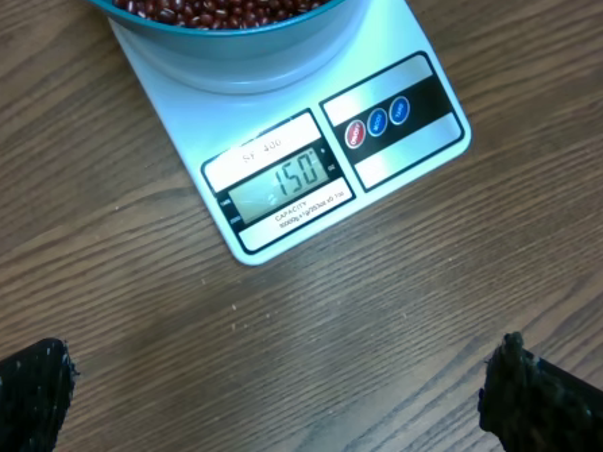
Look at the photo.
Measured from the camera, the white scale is 24 centimeters away.
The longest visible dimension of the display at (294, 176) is 5 centimeters.
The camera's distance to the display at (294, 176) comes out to 24 centimeters.
